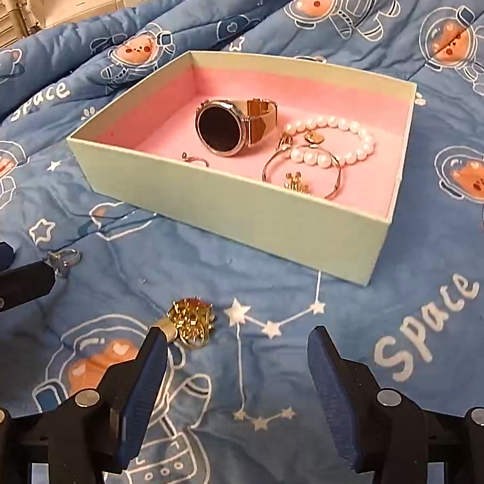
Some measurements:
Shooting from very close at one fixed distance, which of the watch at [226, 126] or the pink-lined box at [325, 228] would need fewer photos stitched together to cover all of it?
the watch

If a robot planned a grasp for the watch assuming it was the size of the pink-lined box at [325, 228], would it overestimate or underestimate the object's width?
overestimate

